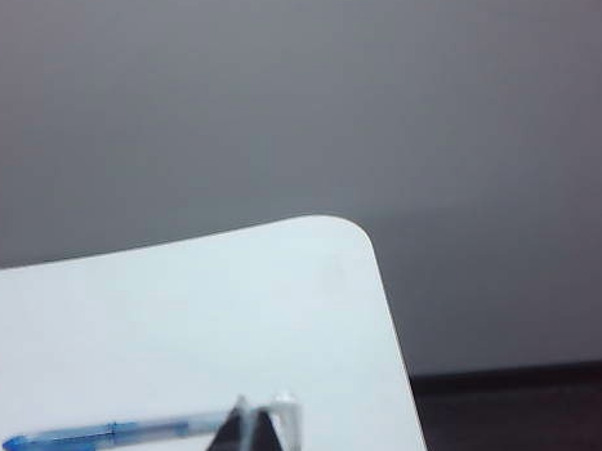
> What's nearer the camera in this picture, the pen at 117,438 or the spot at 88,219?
the pen at 117,438
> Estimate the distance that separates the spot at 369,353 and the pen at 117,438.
15.5 cm
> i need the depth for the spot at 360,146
82.3 cm
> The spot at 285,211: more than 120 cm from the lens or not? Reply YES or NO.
NO
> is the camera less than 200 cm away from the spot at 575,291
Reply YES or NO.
YES
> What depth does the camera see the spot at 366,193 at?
87.2 cm
